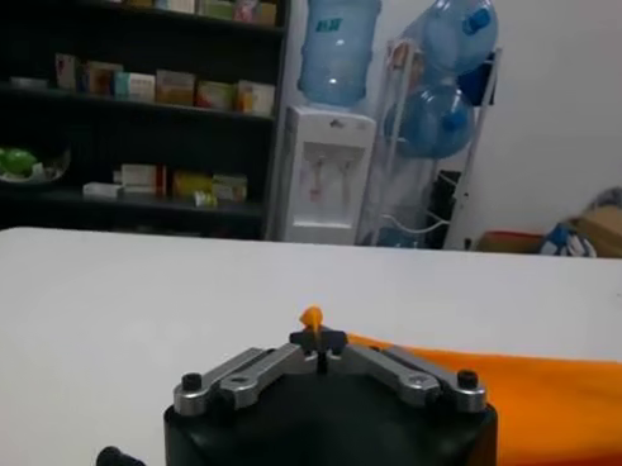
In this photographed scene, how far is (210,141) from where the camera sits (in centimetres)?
181.6

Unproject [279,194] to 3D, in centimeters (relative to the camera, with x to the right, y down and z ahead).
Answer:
(-13.5, -16.2, 175.5)

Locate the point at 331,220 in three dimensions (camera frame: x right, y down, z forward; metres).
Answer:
(0.079, -0.048, 1.687)

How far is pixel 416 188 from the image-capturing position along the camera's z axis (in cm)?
208.5

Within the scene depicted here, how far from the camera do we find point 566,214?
7.546 ft

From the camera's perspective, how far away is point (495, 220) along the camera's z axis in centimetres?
224.5

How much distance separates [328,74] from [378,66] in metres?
0.397

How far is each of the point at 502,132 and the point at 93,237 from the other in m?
2.015

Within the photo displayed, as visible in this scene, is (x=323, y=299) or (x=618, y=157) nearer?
(x=323, y=299)

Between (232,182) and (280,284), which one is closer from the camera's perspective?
(280,284)

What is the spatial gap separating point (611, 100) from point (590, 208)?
1.848ft

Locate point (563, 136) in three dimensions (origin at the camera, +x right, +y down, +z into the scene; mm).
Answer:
(1260, -484, 2118)

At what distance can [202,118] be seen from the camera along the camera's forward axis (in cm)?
177.2

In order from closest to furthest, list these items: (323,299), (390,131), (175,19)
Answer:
(323,299)
(175,19)
(390,131)

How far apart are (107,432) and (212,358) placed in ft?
0.333

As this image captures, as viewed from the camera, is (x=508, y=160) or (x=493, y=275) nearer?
(x=493, y=275)

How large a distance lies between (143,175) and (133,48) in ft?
1.667

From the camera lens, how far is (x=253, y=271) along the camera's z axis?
1.679 feet

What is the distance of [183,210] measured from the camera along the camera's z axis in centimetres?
160.0

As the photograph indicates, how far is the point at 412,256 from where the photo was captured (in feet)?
2.041

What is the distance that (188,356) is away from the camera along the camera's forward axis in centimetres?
35.3

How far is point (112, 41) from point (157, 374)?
1708 millimetres

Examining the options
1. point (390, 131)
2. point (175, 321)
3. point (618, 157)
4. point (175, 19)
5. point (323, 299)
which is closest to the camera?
point (175, 321)
